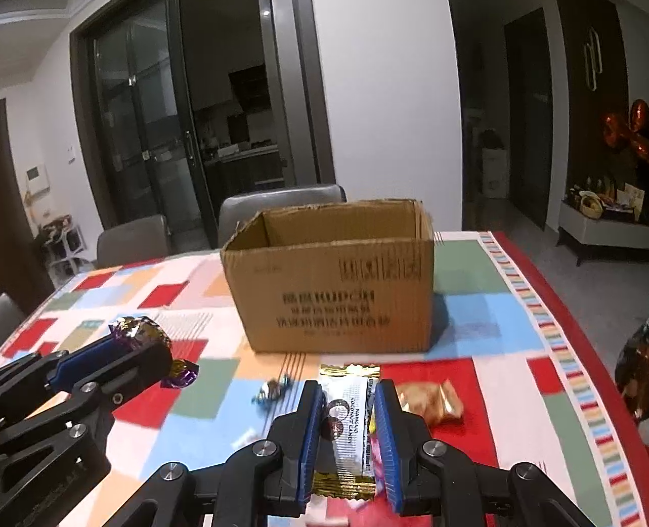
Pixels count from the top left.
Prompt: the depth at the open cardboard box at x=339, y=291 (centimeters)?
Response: 33.0 centimeters.

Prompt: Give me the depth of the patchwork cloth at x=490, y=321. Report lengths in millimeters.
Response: 382 millimeters.

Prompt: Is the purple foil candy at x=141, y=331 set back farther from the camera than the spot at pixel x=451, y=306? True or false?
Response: False.

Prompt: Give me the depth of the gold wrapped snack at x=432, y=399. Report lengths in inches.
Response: 9.9 inches.

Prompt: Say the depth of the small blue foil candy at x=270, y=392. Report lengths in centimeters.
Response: 31.8 centimeters.

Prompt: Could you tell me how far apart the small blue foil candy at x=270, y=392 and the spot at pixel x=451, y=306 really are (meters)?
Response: 0.281 meters.

